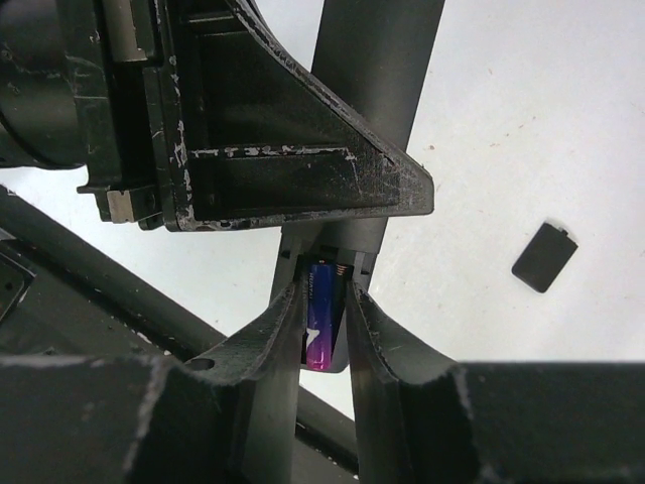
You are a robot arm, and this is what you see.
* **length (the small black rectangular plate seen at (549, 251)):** 2.3 inches
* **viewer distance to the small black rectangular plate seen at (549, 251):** 14.5 inches
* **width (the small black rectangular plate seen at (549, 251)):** 1.5 inches
